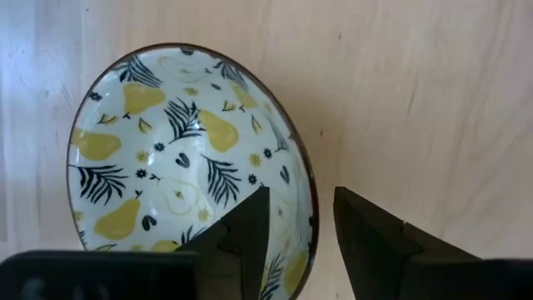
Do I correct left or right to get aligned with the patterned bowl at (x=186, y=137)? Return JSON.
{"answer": "left"}
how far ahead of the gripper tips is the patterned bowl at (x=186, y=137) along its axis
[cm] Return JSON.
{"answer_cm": 5.1}
